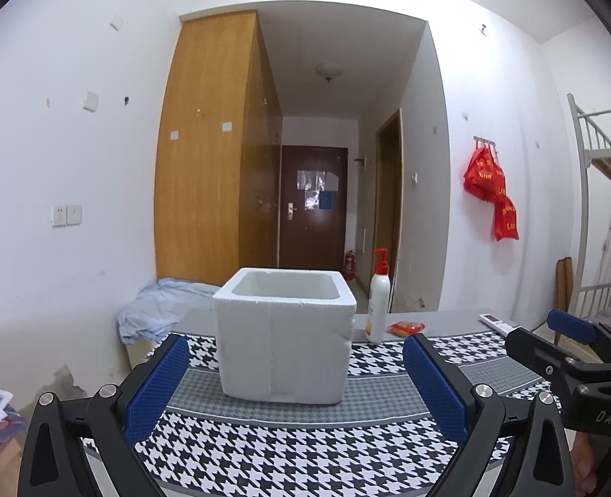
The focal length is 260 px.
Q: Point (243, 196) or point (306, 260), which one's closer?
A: point (243, 196)
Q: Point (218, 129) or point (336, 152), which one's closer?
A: point (218, 129)
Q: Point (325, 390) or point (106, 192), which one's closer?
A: point (325, 390)
